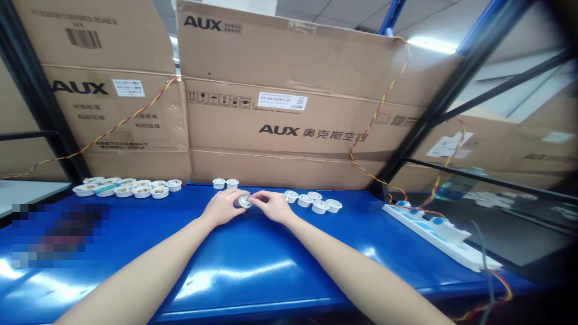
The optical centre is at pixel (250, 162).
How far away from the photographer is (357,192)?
2.102 ft

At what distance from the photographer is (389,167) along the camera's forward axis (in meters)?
0.595

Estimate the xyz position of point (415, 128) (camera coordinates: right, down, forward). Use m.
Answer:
(0.591, -0.163, 0.511)

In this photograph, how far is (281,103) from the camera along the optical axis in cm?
42.7

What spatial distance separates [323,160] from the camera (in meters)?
0.543

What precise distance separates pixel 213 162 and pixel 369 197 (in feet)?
2.320

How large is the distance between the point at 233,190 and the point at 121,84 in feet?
1.517

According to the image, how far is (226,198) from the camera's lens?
35.1cm

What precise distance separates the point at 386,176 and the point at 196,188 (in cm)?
79.7

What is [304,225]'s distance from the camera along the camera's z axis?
317mm

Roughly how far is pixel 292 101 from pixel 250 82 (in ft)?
0.457

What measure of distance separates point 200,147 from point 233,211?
30.7 centimetres

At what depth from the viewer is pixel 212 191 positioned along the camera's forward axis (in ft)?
1.811

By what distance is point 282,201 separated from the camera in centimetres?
35.5

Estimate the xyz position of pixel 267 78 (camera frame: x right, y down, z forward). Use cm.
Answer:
(5.0, -30.7, 39.1)

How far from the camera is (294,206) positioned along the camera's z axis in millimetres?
539

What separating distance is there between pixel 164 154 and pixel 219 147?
186 mm

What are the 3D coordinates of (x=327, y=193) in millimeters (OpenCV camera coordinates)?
(338, 175, 622)
